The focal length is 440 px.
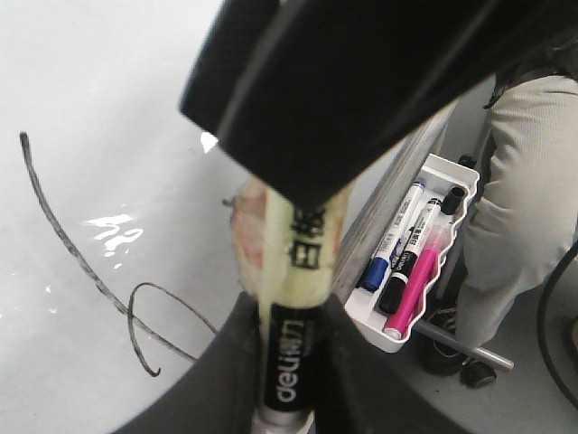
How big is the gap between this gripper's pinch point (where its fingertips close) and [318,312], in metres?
0.029

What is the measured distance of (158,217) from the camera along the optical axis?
0.166m

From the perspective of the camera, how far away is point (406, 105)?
6.2cm

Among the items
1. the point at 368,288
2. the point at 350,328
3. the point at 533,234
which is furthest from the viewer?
the point at 533,234

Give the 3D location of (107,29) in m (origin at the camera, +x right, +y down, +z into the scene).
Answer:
(-0.068, -0.063, 0.167)

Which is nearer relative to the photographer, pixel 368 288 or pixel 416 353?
pixel 368 288

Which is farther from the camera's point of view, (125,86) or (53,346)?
(125,86)

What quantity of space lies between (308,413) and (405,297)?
12.47 inches

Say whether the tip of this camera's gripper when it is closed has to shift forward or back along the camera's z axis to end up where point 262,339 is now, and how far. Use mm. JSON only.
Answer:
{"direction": "back", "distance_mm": 25}

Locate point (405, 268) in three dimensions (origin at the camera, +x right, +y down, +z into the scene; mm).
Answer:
(105, 63, 407)

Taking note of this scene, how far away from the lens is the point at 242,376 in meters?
0.075

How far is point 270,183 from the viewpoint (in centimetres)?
6.9

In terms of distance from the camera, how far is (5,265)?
13.5 centimetres

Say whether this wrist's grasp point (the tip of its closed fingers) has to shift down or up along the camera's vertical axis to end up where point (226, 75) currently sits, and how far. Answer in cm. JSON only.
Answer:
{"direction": "up", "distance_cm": 5.5}

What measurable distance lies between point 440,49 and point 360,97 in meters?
0.012

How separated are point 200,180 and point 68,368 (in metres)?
0.080

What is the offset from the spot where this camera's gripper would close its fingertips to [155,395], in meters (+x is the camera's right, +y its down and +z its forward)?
(-0.046, 0.035, 0.039)

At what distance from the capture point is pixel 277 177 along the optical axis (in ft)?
0.225

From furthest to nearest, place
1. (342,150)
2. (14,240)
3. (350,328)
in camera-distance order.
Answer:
(14,240), (350,328), (342,150)

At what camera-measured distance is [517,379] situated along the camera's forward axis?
101.1 cm

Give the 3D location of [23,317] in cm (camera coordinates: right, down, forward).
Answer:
(-8.0, 3.6, 13.5)

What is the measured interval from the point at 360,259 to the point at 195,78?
176 mm

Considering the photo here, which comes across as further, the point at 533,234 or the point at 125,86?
the point at 533,234

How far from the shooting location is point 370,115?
6.3 centimetres

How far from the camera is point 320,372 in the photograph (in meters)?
0.092
